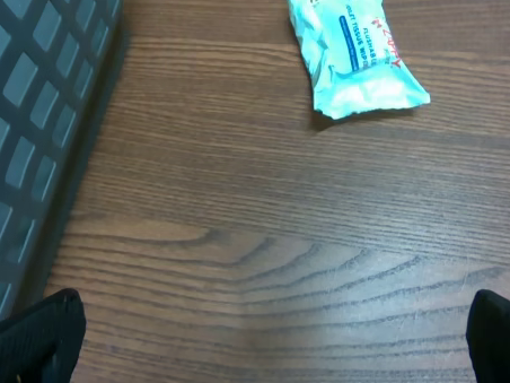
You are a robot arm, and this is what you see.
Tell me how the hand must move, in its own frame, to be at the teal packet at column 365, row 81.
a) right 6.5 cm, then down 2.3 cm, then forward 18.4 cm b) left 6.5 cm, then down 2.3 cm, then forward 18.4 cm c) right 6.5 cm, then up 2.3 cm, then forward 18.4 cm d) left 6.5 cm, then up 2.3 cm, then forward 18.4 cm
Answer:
c
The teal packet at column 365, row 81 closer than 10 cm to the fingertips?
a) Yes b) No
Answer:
b
